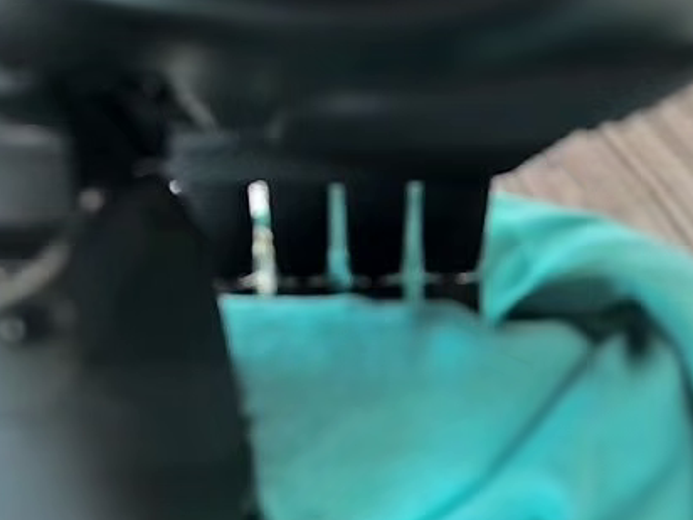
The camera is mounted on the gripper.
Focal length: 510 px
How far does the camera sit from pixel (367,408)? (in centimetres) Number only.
10.9

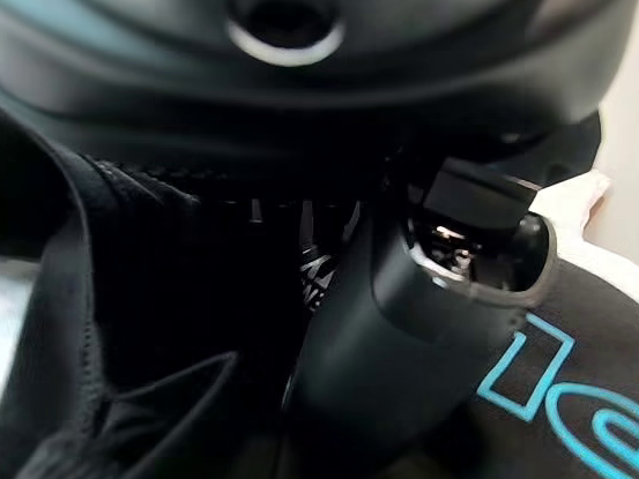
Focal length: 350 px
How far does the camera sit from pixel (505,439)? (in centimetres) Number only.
10.2

